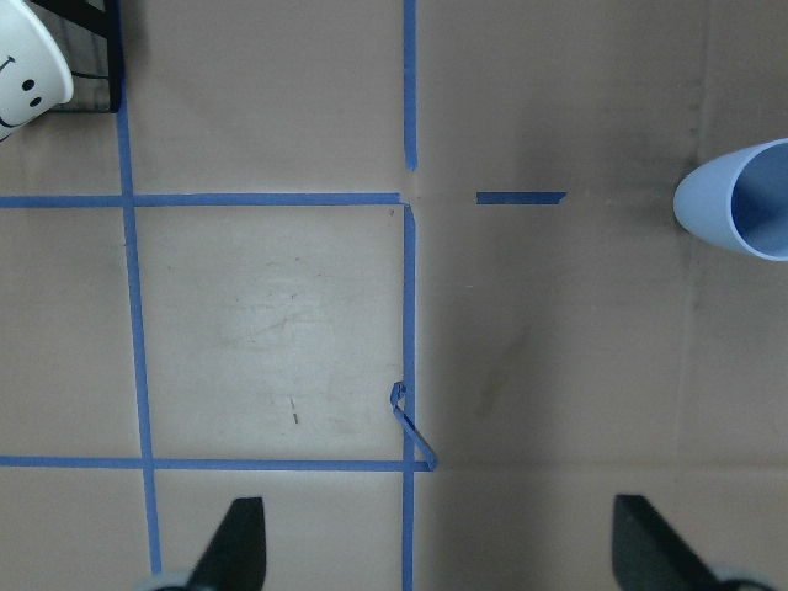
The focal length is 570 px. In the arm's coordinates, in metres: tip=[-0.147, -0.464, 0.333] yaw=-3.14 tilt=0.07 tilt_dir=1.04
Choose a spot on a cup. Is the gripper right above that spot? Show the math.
Cup: pixel (751, 222)
Going straight down, the gripper lands at: (424, 302)
Error right in the picture: about 0.255 m
Error up in the picture: about 0.068 m
Picture right, in the arm's axes = (cos(yaw), sin(yaw)) = (cos(-3.14), sin(-3.14)) = (-1.000, -0.002)
Picture up, in the arm's axes = (-sin(yaw), cos(yaw)) = (0.002, -1.000)
Move = error right * picture right + error up * picture up = 0.255 * (-1.000, -0.002) + 0.068 * (0.002, -1.000) = (-0.255, -0.069) m
Goal = tip + move = (-0.147, -0.464) + (-0.255, -0.069) = (-0.402, -0.533) m
Distance to move = sqrt((-0.255)^2 + (-0.069)^2) = 0.264 m
Lined up (within 0.02 m)? 0.264 >= 0.02, so no
